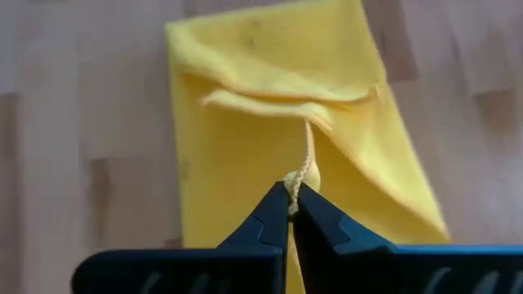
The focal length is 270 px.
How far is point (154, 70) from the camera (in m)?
0.198
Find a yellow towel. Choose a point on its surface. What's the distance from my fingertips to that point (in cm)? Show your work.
Where the fingertips would meet: at (291, 193), depth ≈ 10.9 cm
Yellow towel: at (280, 64), depth ≈ 20.2 cm
Forward = object depth - fingertip depth = 20.2 - 10.9 = 9.3 cm
Right of the fingertips ≈ 0.1 cm
Down from the fingertips ≈ -8.2 cm
Distance = sqrt(forward^2 + right^2 + down^2) = sqrt(9.3^2 + 0.1^2 + (-8.2)^2) = 12.4 cm
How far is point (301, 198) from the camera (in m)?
0.088
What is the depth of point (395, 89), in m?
0.215
